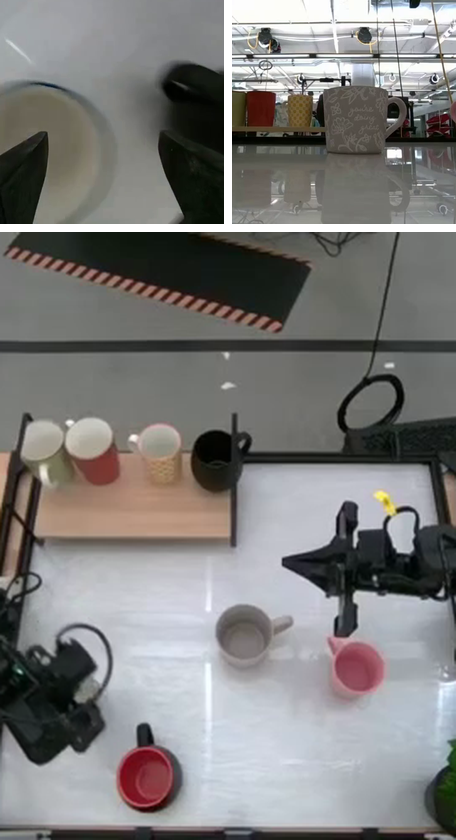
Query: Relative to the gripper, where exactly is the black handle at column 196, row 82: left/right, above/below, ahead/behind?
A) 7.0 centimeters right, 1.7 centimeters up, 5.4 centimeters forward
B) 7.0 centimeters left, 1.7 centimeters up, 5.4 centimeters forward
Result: A)
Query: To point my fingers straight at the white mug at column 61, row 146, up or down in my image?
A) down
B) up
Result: A)
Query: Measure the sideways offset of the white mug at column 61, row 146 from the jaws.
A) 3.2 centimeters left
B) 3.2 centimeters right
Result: A)
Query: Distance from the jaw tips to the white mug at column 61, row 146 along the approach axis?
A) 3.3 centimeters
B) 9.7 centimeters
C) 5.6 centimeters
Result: B)
